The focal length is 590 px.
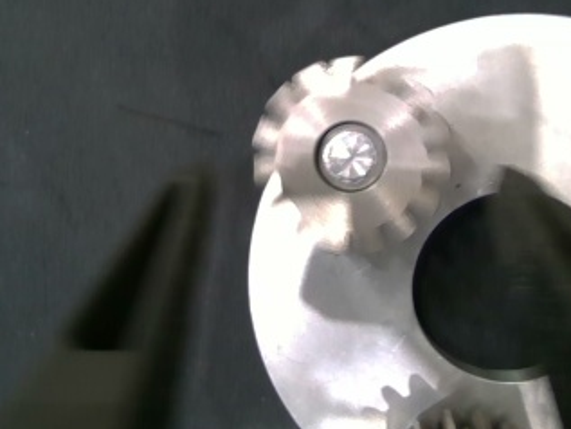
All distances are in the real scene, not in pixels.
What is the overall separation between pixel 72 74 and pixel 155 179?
38 millimetres

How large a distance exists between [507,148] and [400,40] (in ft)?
0.13

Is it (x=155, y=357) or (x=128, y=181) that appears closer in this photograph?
(x=155, y=357)

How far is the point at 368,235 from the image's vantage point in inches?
5.04

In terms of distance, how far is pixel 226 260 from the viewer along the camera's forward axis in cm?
16.8

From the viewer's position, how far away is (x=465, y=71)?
143mm

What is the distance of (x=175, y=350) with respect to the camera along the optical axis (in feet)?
0.29

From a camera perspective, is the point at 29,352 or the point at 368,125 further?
the point at 29,352

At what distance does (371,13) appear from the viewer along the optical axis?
0.500 ft

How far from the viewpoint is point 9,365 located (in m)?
0.18

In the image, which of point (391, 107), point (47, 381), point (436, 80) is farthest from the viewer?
point (436, 80)

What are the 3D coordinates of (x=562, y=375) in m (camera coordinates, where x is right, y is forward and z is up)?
(0.043, 0.090, -0.025)

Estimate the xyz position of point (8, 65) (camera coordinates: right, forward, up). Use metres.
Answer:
(-0.080, 0.169, 0.043)

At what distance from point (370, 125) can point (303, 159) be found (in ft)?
0.05

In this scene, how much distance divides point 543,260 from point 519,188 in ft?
0.06

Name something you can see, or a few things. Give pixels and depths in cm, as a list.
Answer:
- pale-centred gear (346, 159): 12.5 cm

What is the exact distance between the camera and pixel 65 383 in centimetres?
7.5

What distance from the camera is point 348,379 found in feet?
0.53
